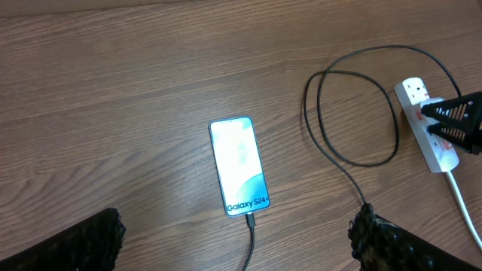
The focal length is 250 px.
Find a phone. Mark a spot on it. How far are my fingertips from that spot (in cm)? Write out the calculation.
Where the fingertips would meet: at (239, 222), depth ≈ 9.5 cm
Phone: at (233, 136), depth ≈ 41.5 cm
Ahead = object depth − fingertip depth = 41.5 − 9.5 = 32.0 cm
Right of the fingertips ≈ -1.3 cm
Down from the fingertips ≈ -3.3 cm
Distance = √(ahead² + right² + down²) = √(32.0² + (-1.3)² + (-3.3)²) = 32.2 cm
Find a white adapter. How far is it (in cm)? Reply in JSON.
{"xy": [439, 153], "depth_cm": 49.9}
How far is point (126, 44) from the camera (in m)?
0.412
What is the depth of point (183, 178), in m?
0.389
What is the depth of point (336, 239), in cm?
43.2
